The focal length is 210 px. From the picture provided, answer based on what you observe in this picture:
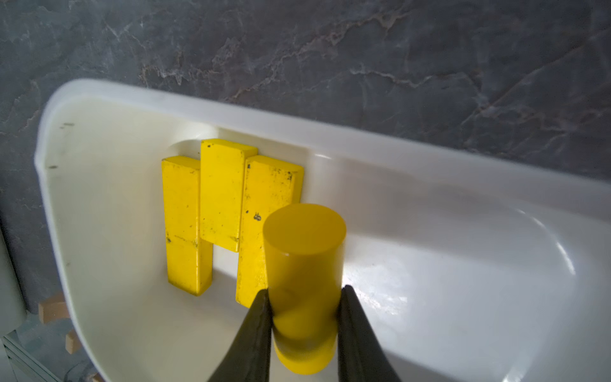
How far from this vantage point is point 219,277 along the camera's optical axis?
0.535ft

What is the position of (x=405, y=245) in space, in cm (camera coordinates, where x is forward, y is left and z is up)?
(11.0, -5.4, -2.9)

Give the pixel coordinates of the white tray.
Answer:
[231, 109]

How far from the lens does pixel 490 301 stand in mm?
102

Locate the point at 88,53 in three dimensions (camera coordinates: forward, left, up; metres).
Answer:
(0.163, 0.162, 0.093)

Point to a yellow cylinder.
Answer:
[304, 237]

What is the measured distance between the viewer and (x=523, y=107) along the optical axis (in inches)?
3.36

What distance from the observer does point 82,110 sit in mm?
84

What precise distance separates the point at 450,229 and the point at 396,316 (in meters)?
0.06

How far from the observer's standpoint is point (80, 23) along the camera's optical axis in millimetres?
159

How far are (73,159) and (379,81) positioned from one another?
149mm

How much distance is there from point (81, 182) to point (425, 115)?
17.2cm

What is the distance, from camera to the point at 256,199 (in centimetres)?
11.7

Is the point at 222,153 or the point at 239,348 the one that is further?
the point at 222,153

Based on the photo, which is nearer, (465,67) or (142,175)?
(465,67)

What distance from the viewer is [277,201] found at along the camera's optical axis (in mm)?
112

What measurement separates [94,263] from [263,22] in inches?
6.34

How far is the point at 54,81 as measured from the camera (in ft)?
0.61

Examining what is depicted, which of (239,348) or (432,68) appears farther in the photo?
(432,68)
